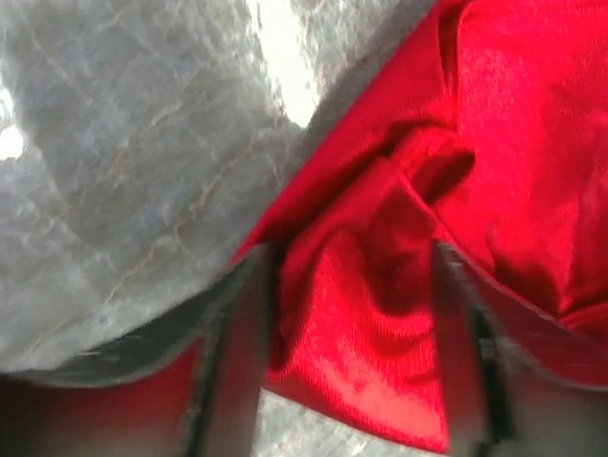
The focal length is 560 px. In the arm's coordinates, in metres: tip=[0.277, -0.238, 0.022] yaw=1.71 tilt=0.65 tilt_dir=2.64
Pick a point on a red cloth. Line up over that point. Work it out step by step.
Red cloth: pixel (580, 128)
Where the gripper would land: (344, 249)
Error right in the picture ≈ 0.090 m
Error up in the picture ≈ 0.022 m
Picture right, in the arm's axes = (cos(yaw), sin(yaw)) = (cos(1.71), sin(1.71)) = (-0.139, 0.990)
Picture up, in the arm's axes = (-sin(yaw), cos(yaw)) = (-0.990, -0.139)
Move = error right × picture right + error up × picture up = 0.090 × (-0.139, 0.990) + 0.022 × (-0.990, -0.139) = (-0.034, 0.086) m
Goal = tip + move = (0.277, -0.238) + (-0.034, 0.086) = (0.243, -0.152) m
Length of the move = √((-0.034)² + 0.086²) = 0.092 m
Lined up before the move (within 0.02 m)? 0.092 ≥ 0.02, so no
